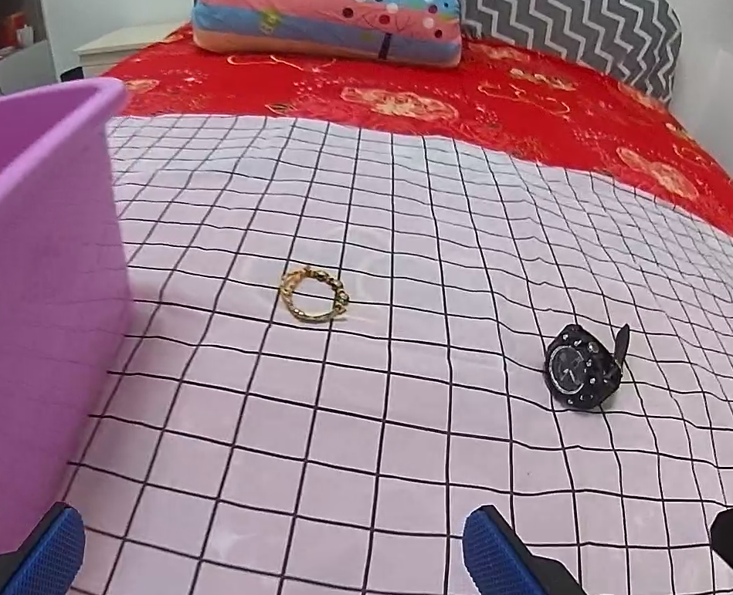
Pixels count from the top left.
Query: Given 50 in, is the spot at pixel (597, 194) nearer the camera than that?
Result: Yes
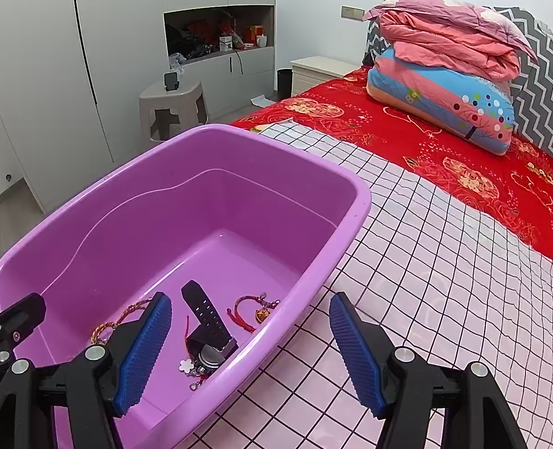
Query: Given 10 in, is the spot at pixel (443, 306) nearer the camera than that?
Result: No
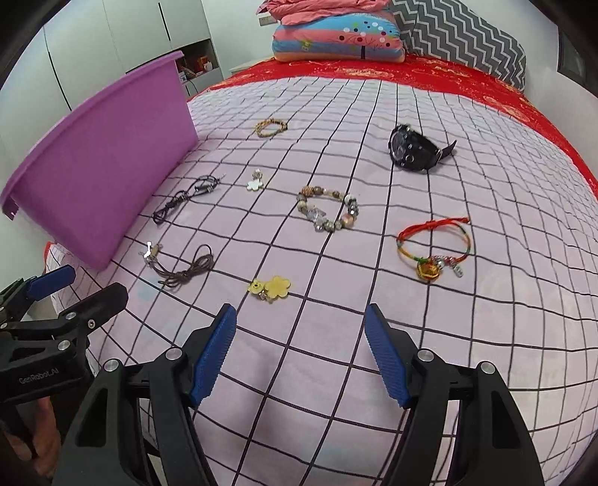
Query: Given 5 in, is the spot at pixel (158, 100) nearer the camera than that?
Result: No
